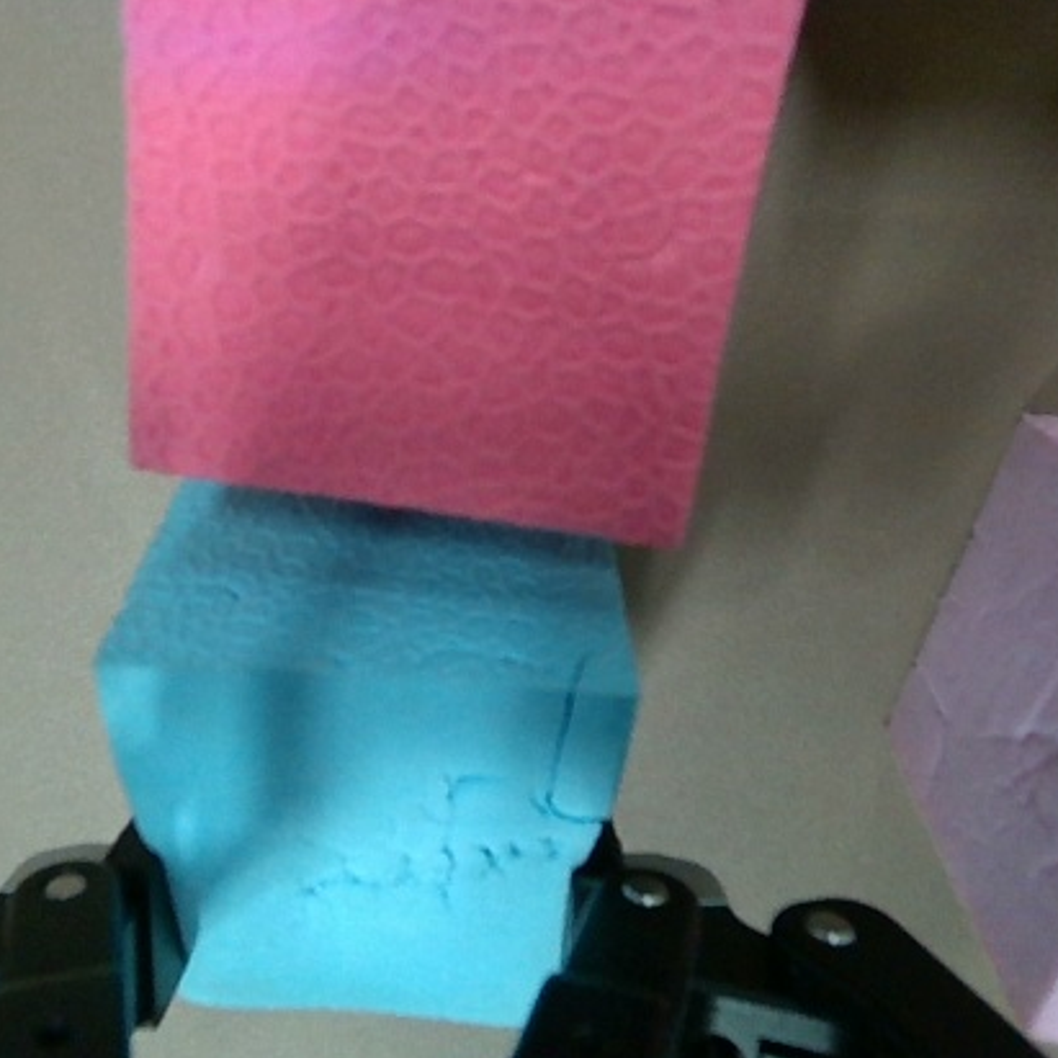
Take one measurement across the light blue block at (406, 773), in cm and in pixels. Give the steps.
Physical size ≈ 5.9 cm
Edges: (107, 730), (614, 803)
Size in the image = √((614 - 107)² + (803 - 730)²) = 512 px
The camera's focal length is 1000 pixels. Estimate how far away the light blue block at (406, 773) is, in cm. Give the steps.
Distance = focal length × physical size / size in the image = 1000 × 5.9 / 512 = 11.5 cm
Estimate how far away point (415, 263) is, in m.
0.092
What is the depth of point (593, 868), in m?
0.123
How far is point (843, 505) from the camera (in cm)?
16.2
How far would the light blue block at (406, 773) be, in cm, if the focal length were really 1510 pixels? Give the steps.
Distance = focal length × physical size / size in the image = 1510 × 5.9 / 512 = 17.4 cm
